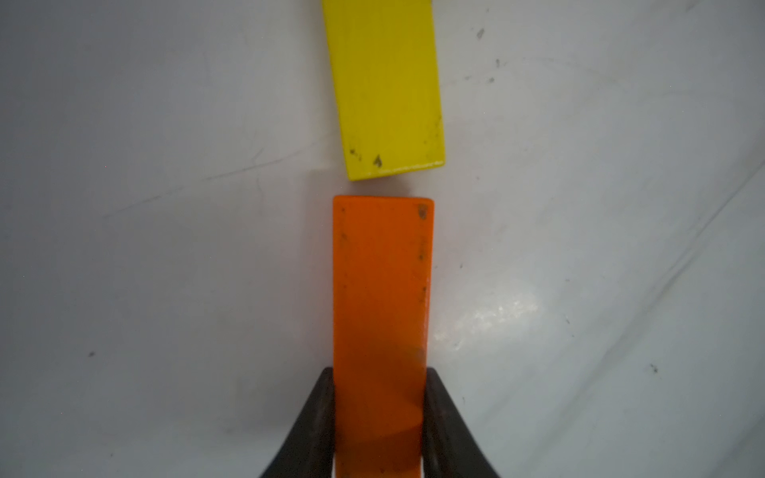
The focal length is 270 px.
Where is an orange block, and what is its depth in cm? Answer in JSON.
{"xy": [381, 228], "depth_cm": 7.3}
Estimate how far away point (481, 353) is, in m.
0.10
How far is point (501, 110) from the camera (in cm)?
8.9
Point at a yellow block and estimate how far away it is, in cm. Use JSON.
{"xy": [381, 37], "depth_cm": 6.9}
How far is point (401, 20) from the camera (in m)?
0.07
